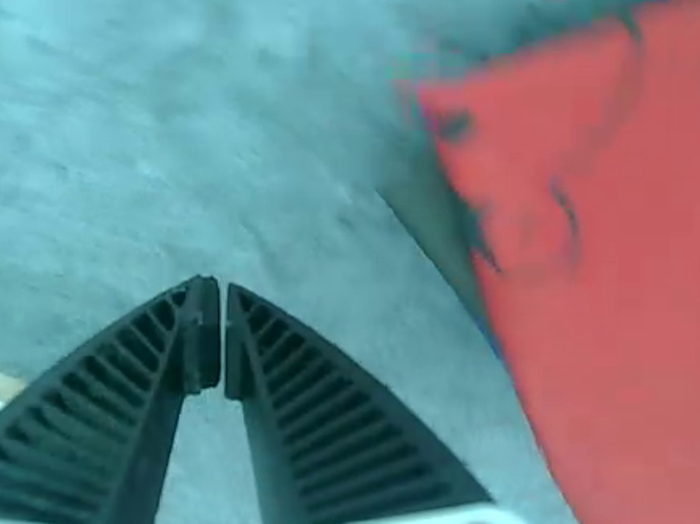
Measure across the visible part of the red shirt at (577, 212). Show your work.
True span ≈ 13.0 cm
Opposite edges: (577, 31), (577, 516)
Span in the image = 516 - 31 = 485 px
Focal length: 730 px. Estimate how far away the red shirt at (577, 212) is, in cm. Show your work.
Distance from the camera = focal length × true span / span in the image = 730 × 13.0 / 485 = 19.6 cm
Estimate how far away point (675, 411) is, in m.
0.19
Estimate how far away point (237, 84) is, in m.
0.23
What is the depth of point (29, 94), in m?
0.22
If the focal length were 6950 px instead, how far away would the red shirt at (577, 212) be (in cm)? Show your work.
Distance from the camera = focal length × true span / span in the image = 6950 × 13.0 / 485 = 186.3 cm
